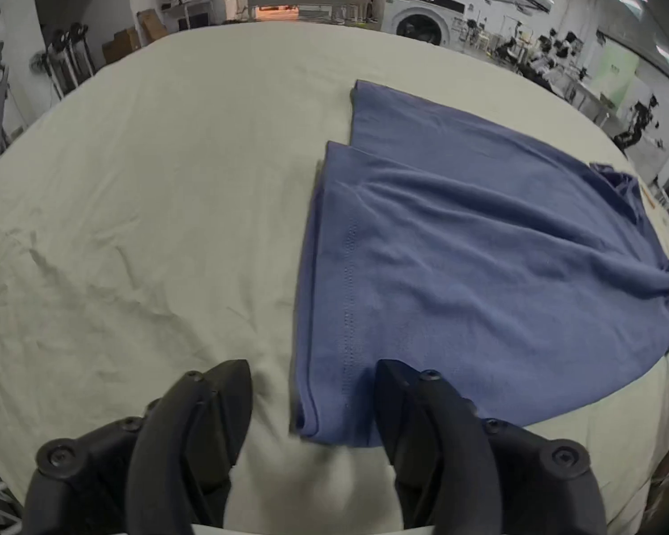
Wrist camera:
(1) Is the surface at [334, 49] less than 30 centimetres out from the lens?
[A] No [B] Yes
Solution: [A] No
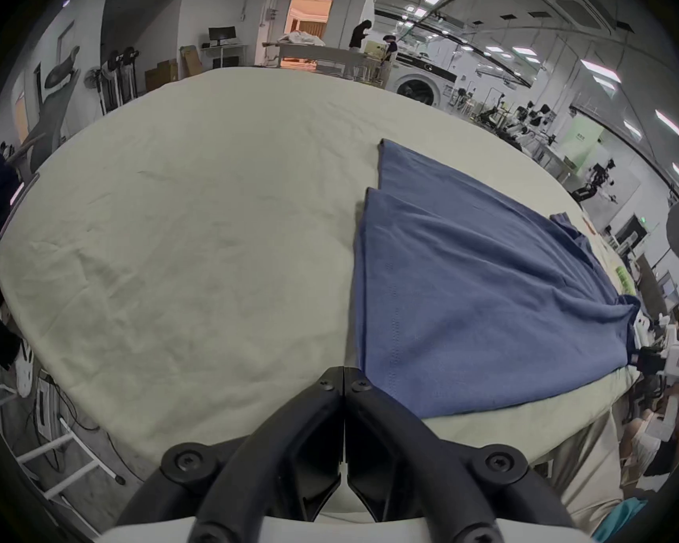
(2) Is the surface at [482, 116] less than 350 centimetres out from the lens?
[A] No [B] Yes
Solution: [A] No
